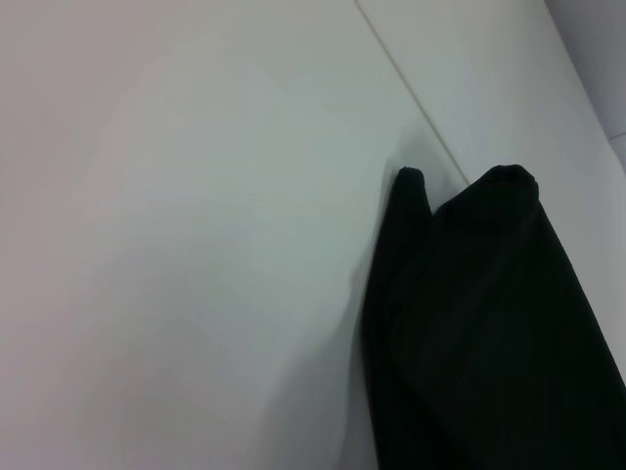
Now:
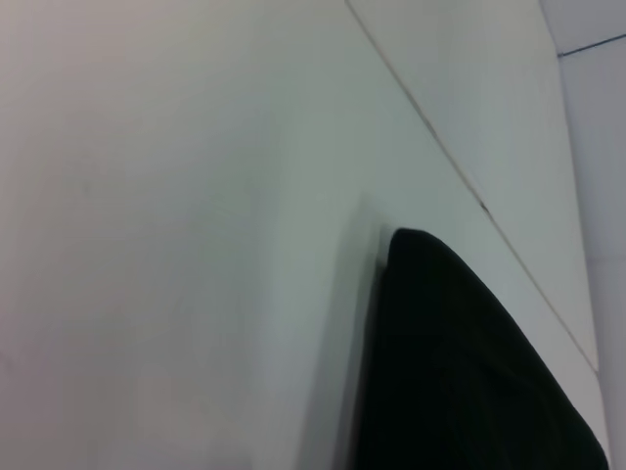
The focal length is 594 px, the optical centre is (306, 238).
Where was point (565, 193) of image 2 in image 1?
out of view
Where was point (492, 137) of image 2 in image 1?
out of view
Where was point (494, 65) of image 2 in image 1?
out of view
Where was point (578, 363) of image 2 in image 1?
out of view
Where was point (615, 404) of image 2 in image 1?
out of view
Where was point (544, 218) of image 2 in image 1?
out of view
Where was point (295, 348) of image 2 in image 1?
out of view
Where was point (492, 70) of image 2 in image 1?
out of view
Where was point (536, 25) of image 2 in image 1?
out of view
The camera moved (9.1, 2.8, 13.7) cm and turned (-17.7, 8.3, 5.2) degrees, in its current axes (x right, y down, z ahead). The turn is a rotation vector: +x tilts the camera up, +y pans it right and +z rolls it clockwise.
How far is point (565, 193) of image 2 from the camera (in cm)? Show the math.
Same point in image 1: out of view, so can't triangulate
Depth by eye ≈ 78.1 cm
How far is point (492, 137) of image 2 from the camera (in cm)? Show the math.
Same point in image 1: out of view, so can't triangulate
Depth by eye ≈ 51.4 cm
